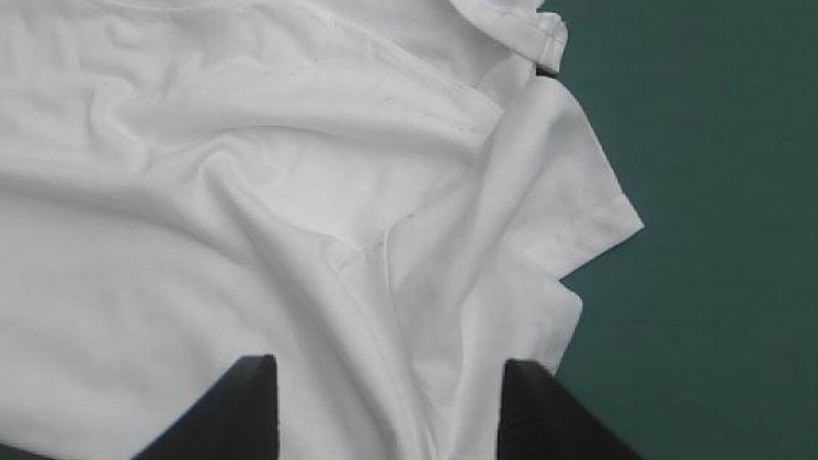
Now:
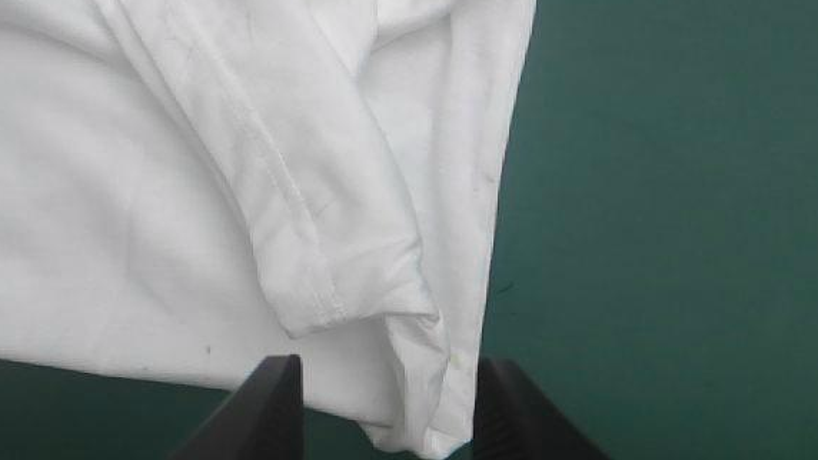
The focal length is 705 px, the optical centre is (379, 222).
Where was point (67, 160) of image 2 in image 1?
[182, 322]
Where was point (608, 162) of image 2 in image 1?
[596, 355]
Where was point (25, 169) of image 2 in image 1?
[150, 326]
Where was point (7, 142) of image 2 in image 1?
[141, 305]
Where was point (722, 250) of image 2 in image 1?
[692, 438]
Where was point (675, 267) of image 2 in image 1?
[652, 449]
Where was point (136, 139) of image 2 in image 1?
[234, 310]
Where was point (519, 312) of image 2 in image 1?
out of view
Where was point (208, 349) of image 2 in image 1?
out of view
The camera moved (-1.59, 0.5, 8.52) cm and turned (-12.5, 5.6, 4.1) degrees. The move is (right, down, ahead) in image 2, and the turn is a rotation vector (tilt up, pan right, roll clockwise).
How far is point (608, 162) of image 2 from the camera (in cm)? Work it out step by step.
In image 1: (596, 355)
Lens distortion: small
Without the rotation = (596, 355) rotated by (12.5, -5.6, -4.1) degrees = (523, 186)
Shift in x = 523 - 608 = -85 px
Pixels from centre = 523 - 379 = 144 px
Depth = (focal length * move right - pixels from centre * move ahead) / shift = (705 * (-1.59) - 144 * 8.52) / (-85) = (-1120.95 - 1226.88) / (-85) = -2347.83 / (-85) = 27.6 cm
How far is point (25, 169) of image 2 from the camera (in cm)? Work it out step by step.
In image 1: (150, 326)
Lens distortion: small
Without the rotation = (150, 326) rotated by (12.5, -5.6, -4.1) degrees = (77, 191)
Shift in x = 77 - 25 = 52 px
Pixels from centre = 77 - 379 = -302 px
Depth = (focal length * move right - pixels from centre * move ahead) / shift = (705 * (-1.59) - (-302) * 8.52) / 52 = (-1120.95 - (-2573.04)) / 52 = 1452.09 / 52 = 27.9 cm
